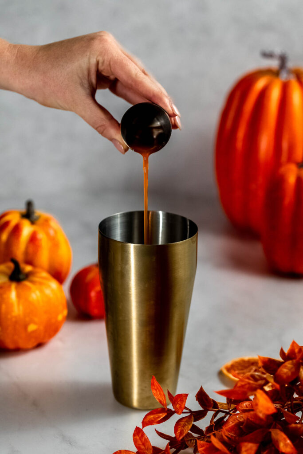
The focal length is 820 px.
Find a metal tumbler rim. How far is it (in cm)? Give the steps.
Location: (150, 211)
Edge pixels: (99, 226), (197, 228)
Size in pixels = √((197 - 99)² + (228 - 226)²) = 98 px
Actual size ≈ 9.0 cm
Depth = focal length × actual size / size in pixels = 820 × 9.0 / 98 = 75.3 cm
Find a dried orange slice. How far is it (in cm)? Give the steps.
Location: (241, 367)
Edge pixels: (221, 372), (258, 362)
Size in pixels = √((258 - 221)² + (372 - 362)²) = 38 px
Actual size ≈ 3.9 cm
Depth = focal length × actual size / size in pixels = 820 × 3.9 / 38 = 84.2 cm
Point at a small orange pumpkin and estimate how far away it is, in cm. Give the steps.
Location: (88, 291)
Edge pixels: (84, 267), (92, 318)
Size in pixels = √((92 - 84)² + (318 - 267)²) = 52 px
Actual size ≈ 5.6 cm
Depth = focal length × actual size / size in pixels = 820 × 5.6 / 52 = 88.3 cm
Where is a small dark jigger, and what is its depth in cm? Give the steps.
Location: (146, 127)
Edge pixels: (120, 121), (171, 133)
Size in pixels = √((171 - 120)² + (133 - 121)²) = 52 px
Actual size ≈ 4.6 cm
Depth = focal length × actual size / size in pixels = 820 × 4.6 / 52 = 72.5 cm
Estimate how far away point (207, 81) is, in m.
1.342
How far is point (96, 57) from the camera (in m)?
0.810
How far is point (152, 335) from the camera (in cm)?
73.6
